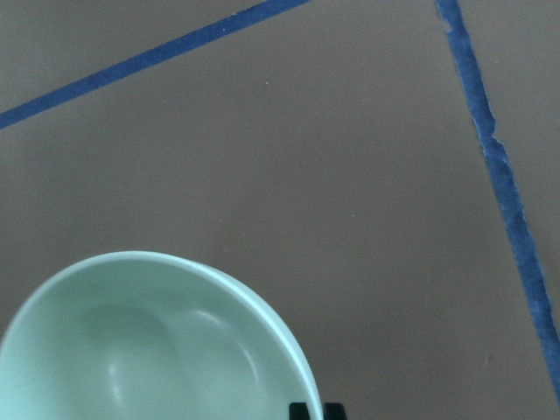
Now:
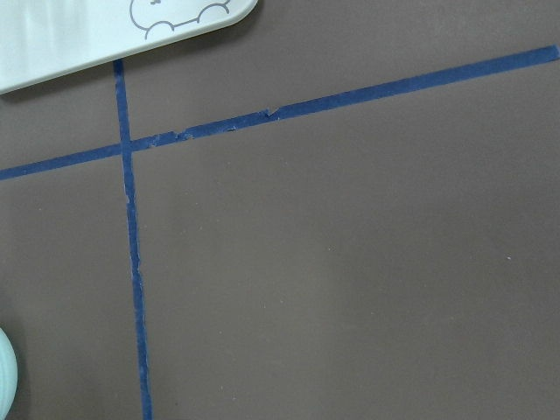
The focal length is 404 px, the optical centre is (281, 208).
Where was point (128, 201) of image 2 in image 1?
[454, 26]
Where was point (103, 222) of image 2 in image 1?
[407, 73]
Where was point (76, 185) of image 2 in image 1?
[338, 26]
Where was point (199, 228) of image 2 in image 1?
out of view
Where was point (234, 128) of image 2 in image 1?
out of view
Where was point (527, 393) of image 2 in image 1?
out of view
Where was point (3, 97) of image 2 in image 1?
out of view
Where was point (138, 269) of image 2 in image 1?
[499, 134]
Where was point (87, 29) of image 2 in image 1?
out of view
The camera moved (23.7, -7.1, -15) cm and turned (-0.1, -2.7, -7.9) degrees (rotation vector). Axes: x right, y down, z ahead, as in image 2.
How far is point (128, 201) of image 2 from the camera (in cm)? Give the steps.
In image 1: (454, 26)
Lens distortion: small
With the camera's turn undone = (454, 26) rotated by (0.1, 2.7, 7.9) degrees = (501, 48)
Parallax in x = 501 - 128 = 373 px
Pixels from centre = 501 - 281 = 220 px
Depth = (focal length · move right - pixels from centre · move ahead) / parallax = (404 · 23.7 - 220 · (-15)) / 373 = (9574.8 - (-3300)) / 373 = 12874.8 / 373 = 34.5 cm
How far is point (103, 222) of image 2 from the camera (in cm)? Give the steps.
In image 1: (407, 73)
Lens distortion: small
With the camera's turn undone = (407, 73) rotated by (0.1, 2.7, 7.9) degrees = (446, 90)
Parallax in x = 446 - 103 = 343 px
Pixels from centre = 446 - 281 = 165 px
Depth = (focal length · move right - pixels from centre · move ahead) / parallax = (404 · 23.7 - 165 · (-15)) / 343 = (9574.8 - (-2475)) / 343 = 12049.8 / 343 = 35.1 cm
